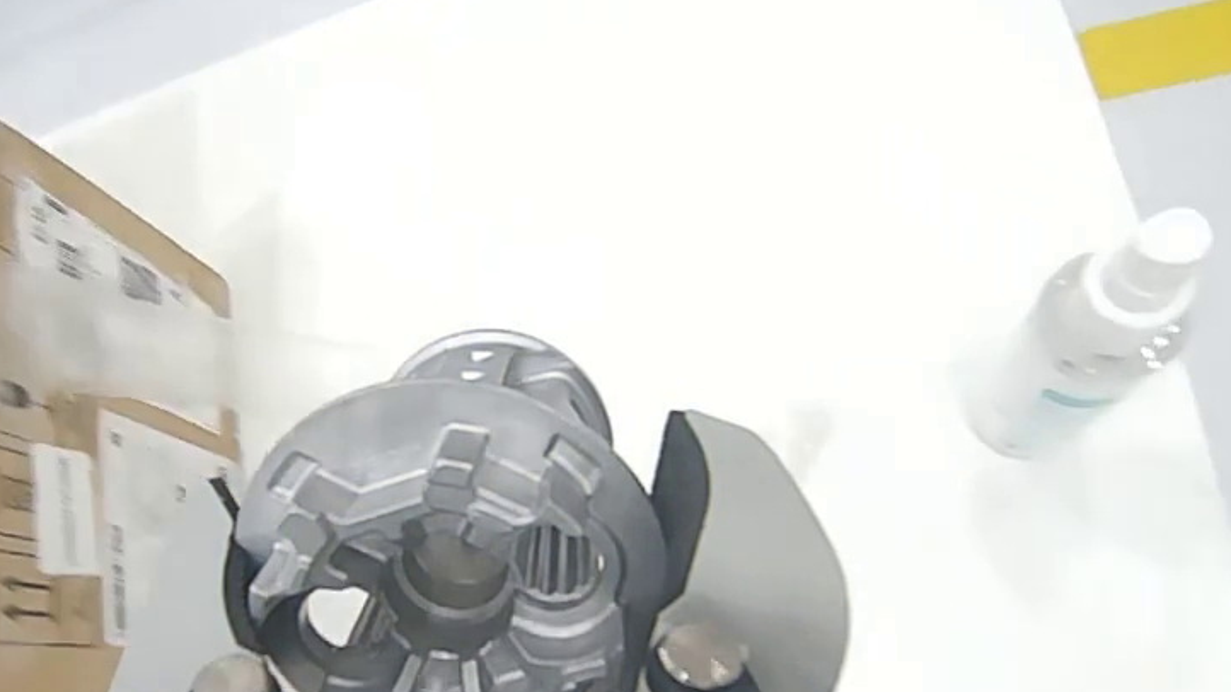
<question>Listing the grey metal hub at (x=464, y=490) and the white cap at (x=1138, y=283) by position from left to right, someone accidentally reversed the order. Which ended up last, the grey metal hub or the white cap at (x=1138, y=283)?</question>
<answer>the grey metal hub</answer>
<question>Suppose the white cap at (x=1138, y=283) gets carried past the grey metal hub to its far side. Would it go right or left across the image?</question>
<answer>left</answer>
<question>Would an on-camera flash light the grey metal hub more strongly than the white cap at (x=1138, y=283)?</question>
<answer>yes</answer>
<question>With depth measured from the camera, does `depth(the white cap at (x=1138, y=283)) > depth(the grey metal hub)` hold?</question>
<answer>yes</answer>
